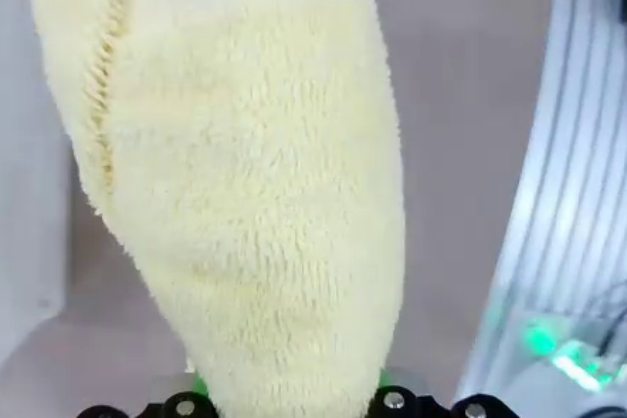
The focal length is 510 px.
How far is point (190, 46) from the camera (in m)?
0.083
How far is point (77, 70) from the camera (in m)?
0.088
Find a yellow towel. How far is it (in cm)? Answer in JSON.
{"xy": [206, 17], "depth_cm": 8.2}
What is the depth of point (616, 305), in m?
0.548
